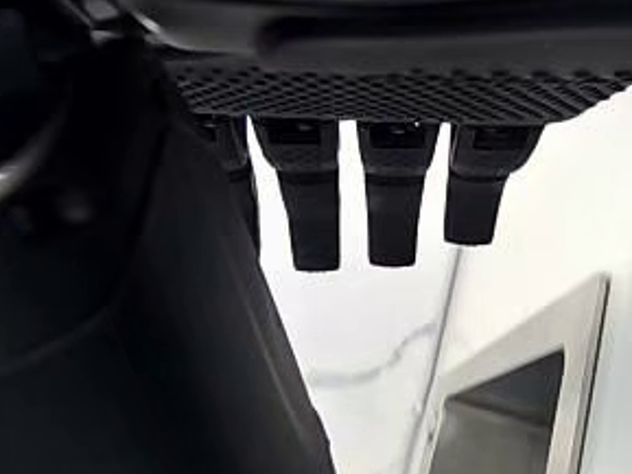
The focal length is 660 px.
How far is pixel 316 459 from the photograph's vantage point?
0.08 meters

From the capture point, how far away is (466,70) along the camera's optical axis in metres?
0.06

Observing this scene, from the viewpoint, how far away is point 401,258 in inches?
6.90

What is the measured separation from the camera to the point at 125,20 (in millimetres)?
57

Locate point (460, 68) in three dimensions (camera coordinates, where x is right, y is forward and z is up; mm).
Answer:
(14, 61, 16)

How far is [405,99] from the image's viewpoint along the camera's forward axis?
83mm

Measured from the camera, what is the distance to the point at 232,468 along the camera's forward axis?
0.06 m

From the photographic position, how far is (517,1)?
5.3 cm

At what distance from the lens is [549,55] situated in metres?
0.06

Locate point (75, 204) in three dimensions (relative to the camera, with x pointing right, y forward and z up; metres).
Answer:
(-0.018, 0.052, 0.002)

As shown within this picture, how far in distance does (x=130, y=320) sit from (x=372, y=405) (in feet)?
1.95

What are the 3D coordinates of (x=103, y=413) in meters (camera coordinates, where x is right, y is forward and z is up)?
(-0.017, 0.055, -0.014)

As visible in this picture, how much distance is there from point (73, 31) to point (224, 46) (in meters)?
0.01

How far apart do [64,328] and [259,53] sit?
0.090 feet

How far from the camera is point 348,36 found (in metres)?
0.06
